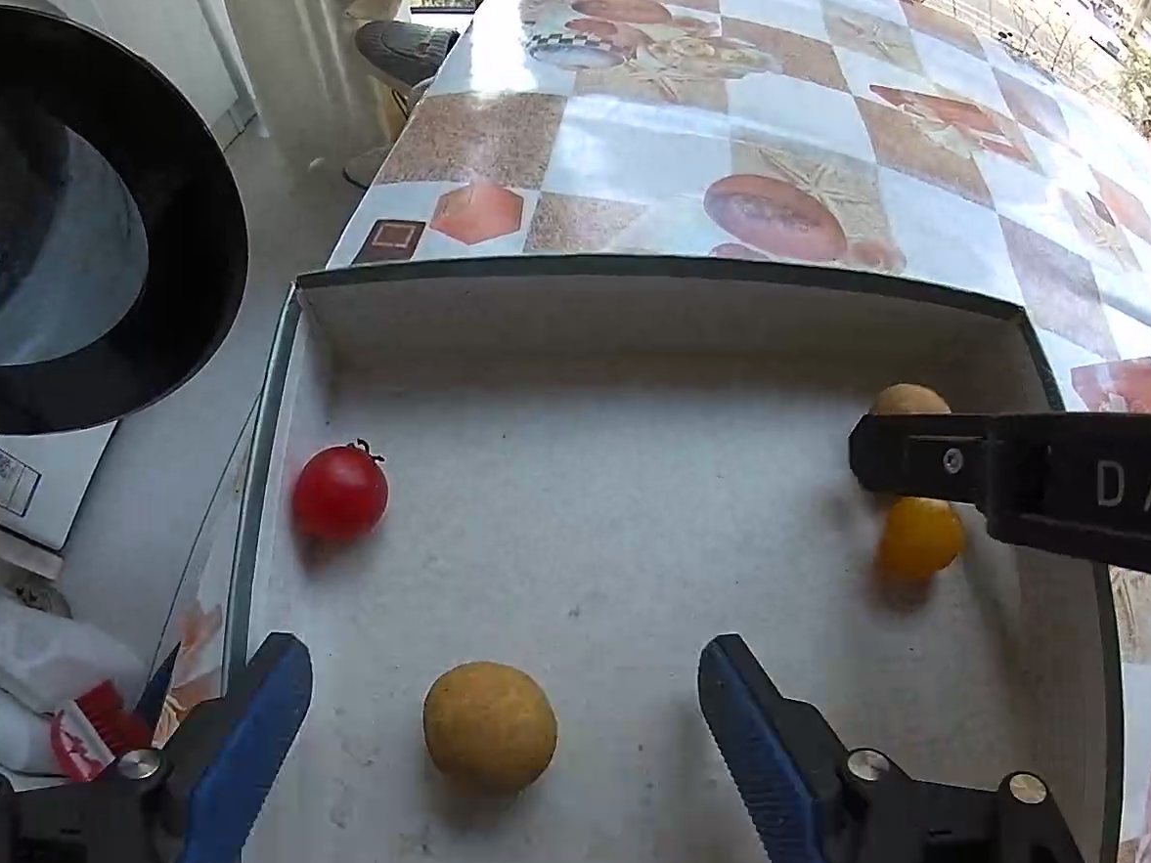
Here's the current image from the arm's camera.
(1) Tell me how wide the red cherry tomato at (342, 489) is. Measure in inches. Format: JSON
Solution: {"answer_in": 0.9}
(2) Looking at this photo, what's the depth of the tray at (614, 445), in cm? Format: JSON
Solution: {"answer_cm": 15.0}
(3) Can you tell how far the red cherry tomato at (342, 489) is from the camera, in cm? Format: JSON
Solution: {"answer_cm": 13.3}
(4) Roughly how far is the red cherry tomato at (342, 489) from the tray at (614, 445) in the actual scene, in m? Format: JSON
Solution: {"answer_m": 0.067}
